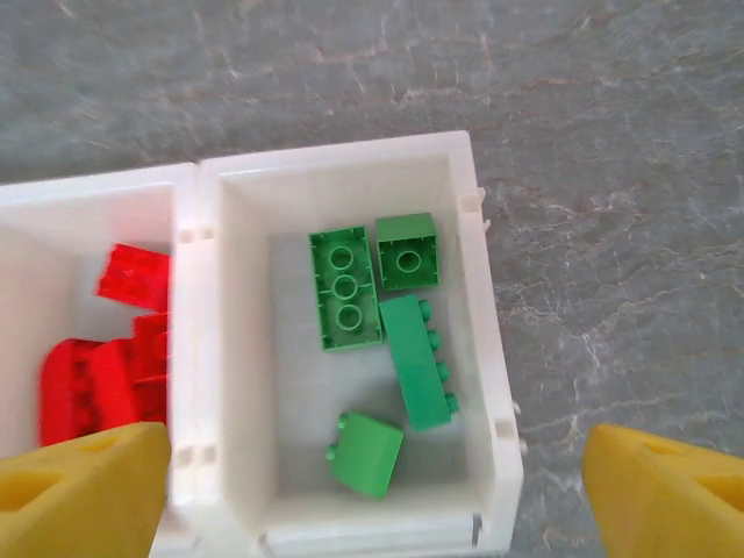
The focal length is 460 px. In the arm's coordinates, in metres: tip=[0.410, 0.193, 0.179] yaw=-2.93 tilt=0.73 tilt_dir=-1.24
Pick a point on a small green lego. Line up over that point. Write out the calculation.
Small green lego: at (363, 458)
Going straight down, the gripper lands at: (405, 421)
Offset right in the picture ≈ -0.020 m
Offset up in the picture ≈ -0.017 m
Picture right, in the arm's axes = (cos(yaw), sin(yaw)) = (cos(-2.93), sin(-2.93)) = (-0.978, -0.210)
Picture up, in the arm's axes = (-sin(yaw), cos(yaw)) = (0.210, -0.978)
Move = offset right × picture right + offset up × picture up = -0.020 × (-0.978, -0.210) + (-0.017) × (0.210, -0.978) = (0.016, 0.021) m
New position = tip + move = (0.410, 0.193) + (0.016, 0.021) = (0.426, 0.214) m
Length of the move = √(0.016² + 0.021²) = 0.026 m
Lined up already (within 0.02 m)? 0.026 ≥ 0.02, so no
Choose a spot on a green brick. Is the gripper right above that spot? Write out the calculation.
Green brick: at (407, 237)
Going straight down, the gripper lands at: (405, 421)
Offset right in the picture ≈ 0.002 m
Offset up in the picture ≈ 0.090 m
Picture right, in the arm's axes = (cos(yaw), sin(yaw)) = (cos(-2.93), sin(-2.93)) = (-0.978, -0.210)
Picture up, in the arm's axes = (-sin(yaw), cos(yaw)) = (0.210, -0.978)
Move = offset right × picture right + offset up × picture up = 0.002 × (-0.978, -0.210) + 0.090 × (0.210, -0.978) = (0.017, -0.088) m
New position = tip + move = (0.410, 0.193) + (0.017, -0.088) = (0.427, 0.105) m
Length of the move = √(0.017² + (-0.088)²) = 0.090 m
Lined up (within 0.02 m)? 0.090 ≥ 0.02, so no
